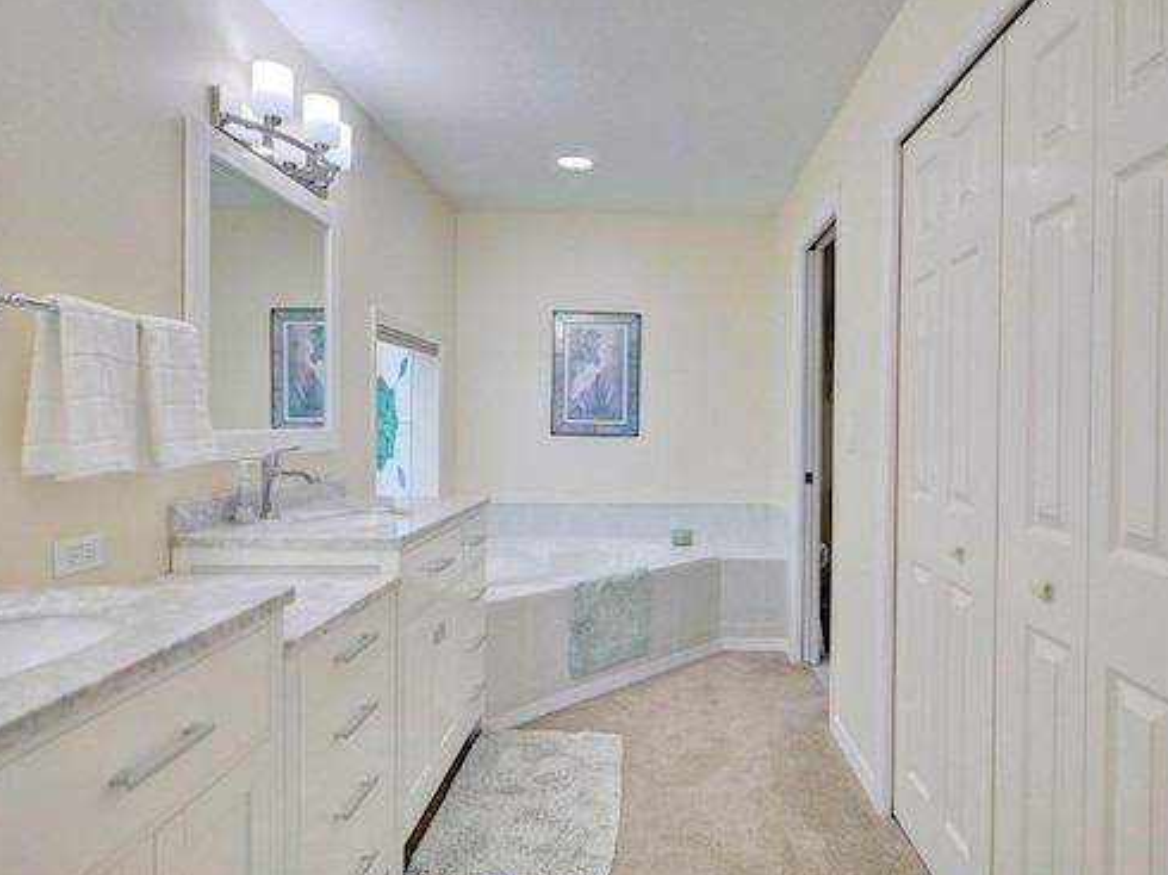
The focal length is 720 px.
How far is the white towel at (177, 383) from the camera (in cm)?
146.8
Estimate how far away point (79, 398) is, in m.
1.240
